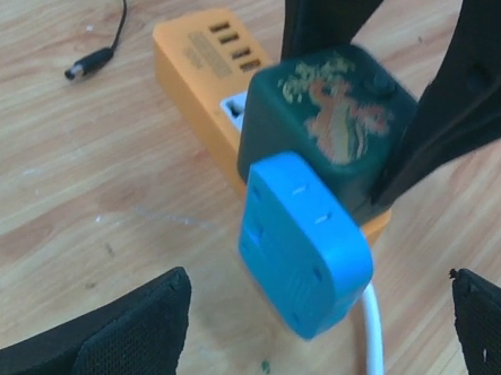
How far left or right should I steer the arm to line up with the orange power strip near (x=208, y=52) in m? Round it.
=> 0.06 metres to the left.
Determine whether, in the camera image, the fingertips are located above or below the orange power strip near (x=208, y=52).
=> Below.
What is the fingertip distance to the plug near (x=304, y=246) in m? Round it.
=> 0.01 metres.
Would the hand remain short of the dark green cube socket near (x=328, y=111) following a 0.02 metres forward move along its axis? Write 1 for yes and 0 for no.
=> 1
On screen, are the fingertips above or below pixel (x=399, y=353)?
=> Above.
